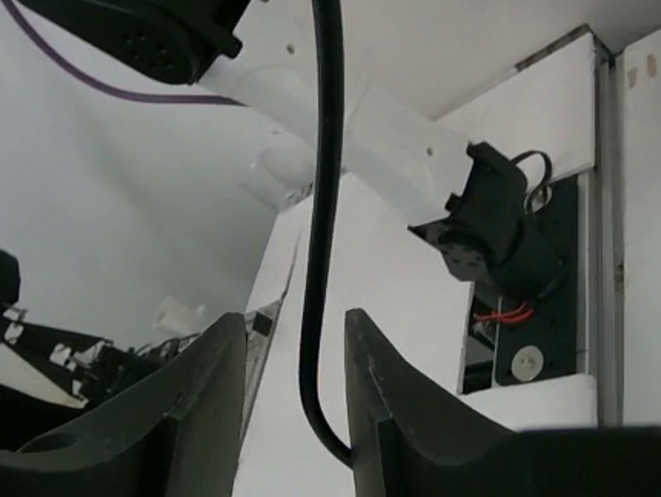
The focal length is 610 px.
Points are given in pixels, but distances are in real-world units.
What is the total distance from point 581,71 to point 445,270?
0.249 m

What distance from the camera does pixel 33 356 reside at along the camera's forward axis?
981mm

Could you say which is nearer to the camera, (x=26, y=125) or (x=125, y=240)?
(x=26, y=125)

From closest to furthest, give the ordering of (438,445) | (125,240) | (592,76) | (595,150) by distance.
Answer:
(438,445), (595,150), (592,76), (125,240)

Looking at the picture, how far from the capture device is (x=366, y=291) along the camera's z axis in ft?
2.438

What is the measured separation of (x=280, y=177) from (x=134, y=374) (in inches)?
16.75

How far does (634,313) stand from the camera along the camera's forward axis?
449 mm

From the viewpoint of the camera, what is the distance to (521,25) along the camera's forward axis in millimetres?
687

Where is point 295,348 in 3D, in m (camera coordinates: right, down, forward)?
(-0.046, 0.132, 0.809)

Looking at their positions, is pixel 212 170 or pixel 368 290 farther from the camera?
pixel 212 170

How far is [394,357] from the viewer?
10.7 cm

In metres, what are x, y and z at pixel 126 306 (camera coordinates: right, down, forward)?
(-0.548, 0.157, 1.623)

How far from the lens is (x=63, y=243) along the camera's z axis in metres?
1.426

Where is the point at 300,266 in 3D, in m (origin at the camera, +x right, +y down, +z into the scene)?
(-0.045, 0.027, 0.914)

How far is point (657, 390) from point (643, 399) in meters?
0.011

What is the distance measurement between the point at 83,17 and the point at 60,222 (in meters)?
1.125

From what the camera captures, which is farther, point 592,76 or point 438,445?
point 592,76

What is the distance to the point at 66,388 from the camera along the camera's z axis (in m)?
0.994

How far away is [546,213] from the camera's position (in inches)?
22.19

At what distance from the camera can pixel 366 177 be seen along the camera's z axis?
1.421 ft

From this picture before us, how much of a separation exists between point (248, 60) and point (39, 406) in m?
0.891

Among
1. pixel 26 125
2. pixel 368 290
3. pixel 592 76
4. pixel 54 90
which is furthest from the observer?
pixel 26 125

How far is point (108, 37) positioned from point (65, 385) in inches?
31.26
